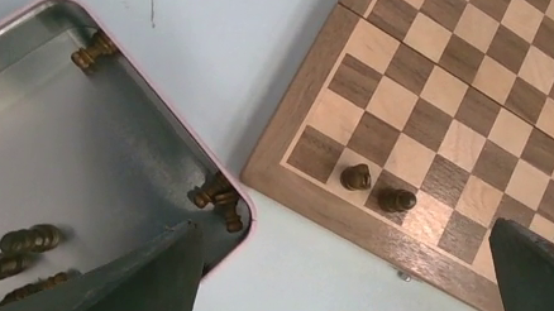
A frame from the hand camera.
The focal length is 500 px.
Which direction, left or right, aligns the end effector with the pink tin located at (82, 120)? Left.
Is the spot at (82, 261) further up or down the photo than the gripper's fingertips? Down.
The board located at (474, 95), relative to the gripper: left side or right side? Right.
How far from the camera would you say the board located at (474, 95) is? 14.5 in.
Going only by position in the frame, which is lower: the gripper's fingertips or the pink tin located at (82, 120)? The gripper's fingertips.
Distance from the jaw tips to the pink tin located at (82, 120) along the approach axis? 5.6 in.
